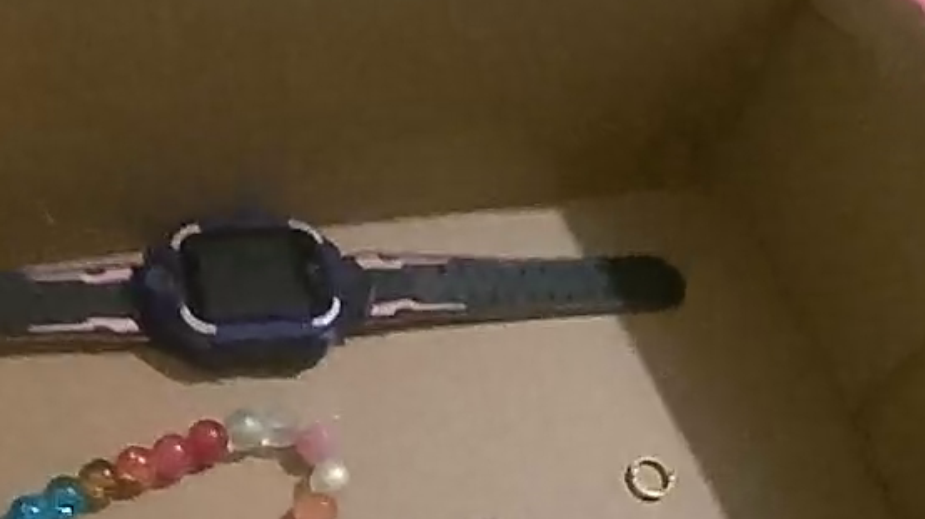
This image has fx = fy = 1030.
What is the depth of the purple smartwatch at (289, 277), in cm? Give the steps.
True span ≈ 4.3 cm
Edges: (287, 220), (293, 377)
Span in the image = √((293 − 287)² + (377 − 220)²) = 157 px
Distance from the camera = focal length × true span ÷ span in the image = 1030 × 4.3 ÷ 157 = 28.2 cm
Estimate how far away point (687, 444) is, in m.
0.28
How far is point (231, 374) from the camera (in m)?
0.26
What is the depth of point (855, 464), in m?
0.29
